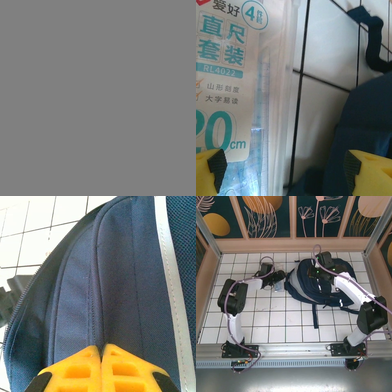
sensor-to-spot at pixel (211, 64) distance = 3.7 inches.
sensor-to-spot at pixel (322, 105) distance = 6.6 inches.
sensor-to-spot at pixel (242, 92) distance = 4.1 inches.
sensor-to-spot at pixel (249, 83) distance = 4.3 inches.
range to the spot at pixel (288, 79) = 5.5 inches.
